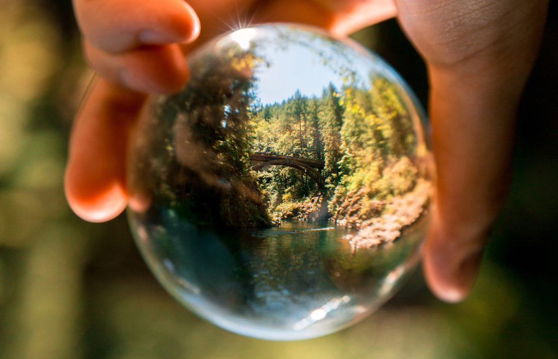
[request] How far would I have to move to get from pixel [387, 200] to the glass sphere at [281, 182] in a straight line?
[reply] It's about 2.8 centimetres.
[request] How far is the glass sphere from where the picture was taken?
[reply] Close to 13.4 centimetres.
[request] Which is closest to the camera between pixel [162, 179] and pixel [460, 93]?
[reply] Pixel [162, 179] is closer.
[request] Work out how far pixel [234, 223] is from the camera's viewpoint.
[reply] I'd say 13.7 centimetres.
[request] So how far away from us is pixel [387, 200] in this picture?
[reply] It's roughly 14.1 centimetres from the lens.
